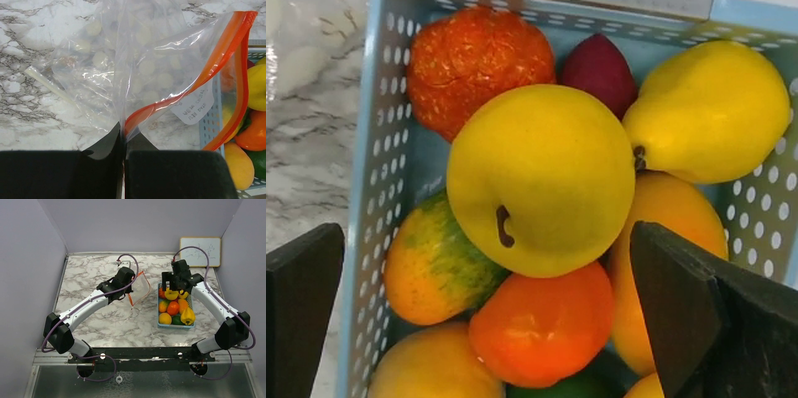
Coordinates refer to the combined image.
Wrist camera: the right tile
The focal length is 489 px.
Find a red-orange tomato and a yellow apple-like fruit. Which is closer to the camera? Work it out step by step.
Red-orange tomato: pixel (543, 324), depth ≈ 23.0 cm
Yellow apple-like fruit: pixel (541, 177), depth ≈ 17.7 cm
Comparison: 17.7 < 23.0
Closer to the camera: yellow apple-like fruit
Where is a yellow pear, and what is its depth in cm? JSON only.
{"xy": [710, 110], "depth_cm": 21.3}
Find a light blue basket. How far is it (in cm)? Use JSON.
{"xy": [374, 163], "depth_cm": 23.3}
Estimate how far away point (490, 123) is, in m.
0.19
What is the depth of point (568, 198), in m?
0.18
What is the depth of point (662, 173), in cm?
26.9
